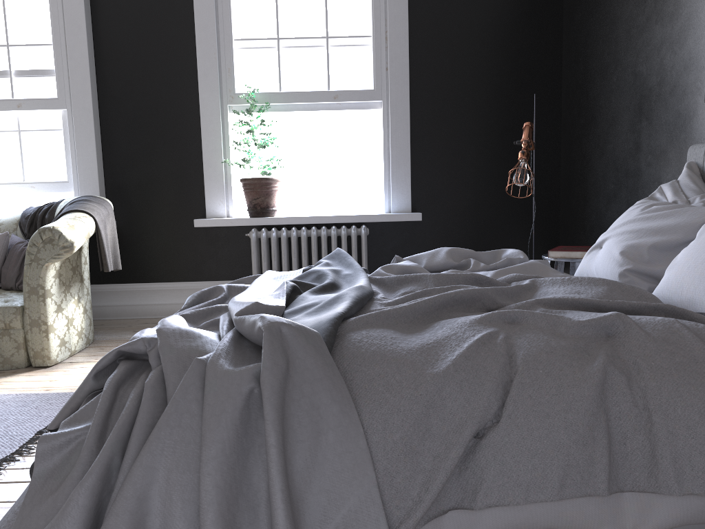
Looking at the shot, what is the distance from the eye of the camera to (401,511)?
147 centimetres

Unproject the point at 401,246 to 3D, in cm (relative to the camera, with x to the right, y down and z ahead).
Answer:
(46, -28, 567)

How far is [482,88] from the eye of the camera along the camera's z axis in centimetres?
549

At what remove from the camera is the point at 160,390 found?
5.12 feet

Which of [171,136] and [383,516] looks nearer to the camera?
[383,516]

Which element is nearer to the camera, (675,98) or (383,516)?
(383,516)

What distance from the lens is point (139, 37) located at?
17.7 ft

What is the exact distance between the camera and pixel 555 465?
149cm

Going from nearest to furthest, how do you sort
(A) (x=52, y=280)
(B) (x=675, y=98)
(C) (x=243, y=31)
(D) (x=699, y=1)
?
(D) (x=699, y=1), (B) (x=675, y=98), (A) (x=52, y=280), (C) (x=243, y=31)

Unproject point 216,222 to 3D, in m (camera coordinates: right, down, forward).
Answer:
(-1.19, -0.48, 5.32)

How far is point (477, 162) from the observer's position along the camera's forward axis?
5.58 metres

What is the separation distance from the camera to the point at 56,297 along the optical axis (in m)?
4.12

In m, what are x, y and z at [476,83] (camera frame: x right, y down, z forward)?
(1.11, -1.73, 5.49)

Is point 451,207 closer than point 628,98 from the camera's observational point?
No

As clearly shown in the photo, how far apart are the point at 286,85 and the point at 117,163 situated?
5.54 ft

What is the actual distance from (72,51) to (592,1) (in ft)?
14.2

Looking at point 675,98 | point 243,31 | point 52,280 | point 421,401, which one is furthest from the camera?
point 243,31

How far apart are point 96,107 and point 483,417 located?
502 cm

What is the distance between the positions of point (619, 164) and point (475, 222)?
1.51 meters

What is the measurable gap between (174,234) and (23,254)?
54.0 inches

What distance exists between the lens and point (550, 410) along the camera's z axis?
154 centimetres

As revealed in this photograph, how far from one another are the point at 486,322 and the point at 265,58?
4.24m

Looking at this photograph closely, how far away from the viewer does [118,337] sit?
4926 mm
